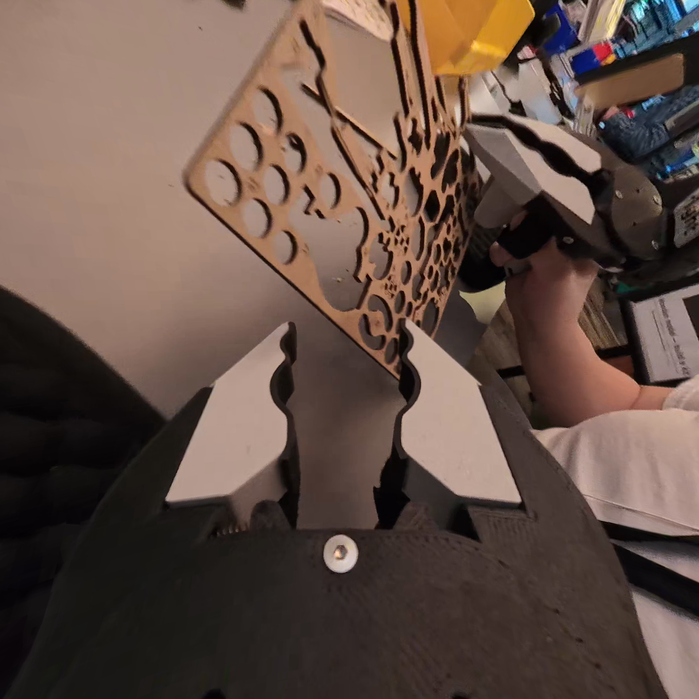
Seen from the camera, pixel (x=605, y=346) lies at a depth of 3115 mm.
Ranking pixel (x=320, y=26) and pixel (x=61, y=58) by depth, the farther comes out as pixel (x=61, y=58).
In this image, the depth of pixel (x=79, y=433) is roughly 93 mm.
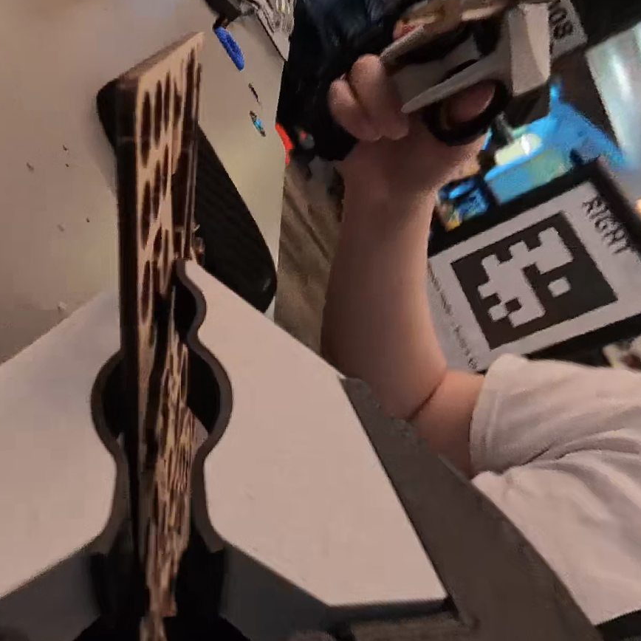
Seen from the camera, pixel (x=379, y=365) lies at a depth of 501 mm.
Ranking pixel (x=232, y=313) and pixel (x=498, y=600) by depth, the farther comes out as pixel (x=232, y=313).
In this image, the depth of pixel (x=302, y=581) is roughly 67 mm.
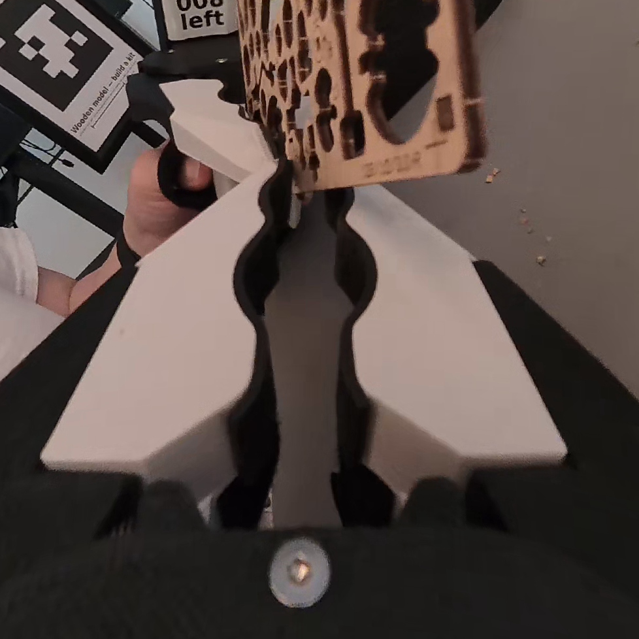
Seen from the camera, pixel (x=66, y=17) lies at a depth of 719 mm.
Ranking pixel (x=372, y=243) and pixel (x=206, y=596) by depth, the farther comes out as pixel (x=372, y=243).
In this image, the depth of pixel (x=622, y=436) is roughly 72 mm.
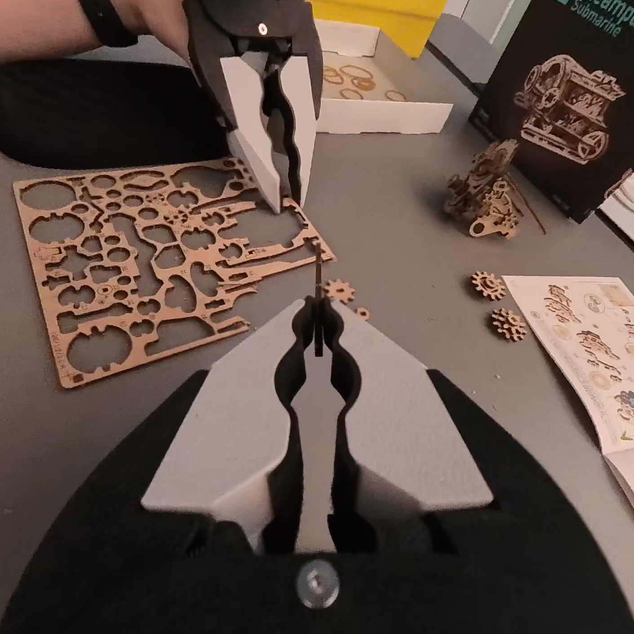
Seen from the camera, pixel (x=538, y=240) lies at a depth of 356 mm.
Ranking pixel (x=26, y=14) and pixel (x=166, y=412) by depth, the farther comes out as pixel (x=26, y=14).
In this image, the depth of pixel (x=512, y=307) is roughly 293 mm.
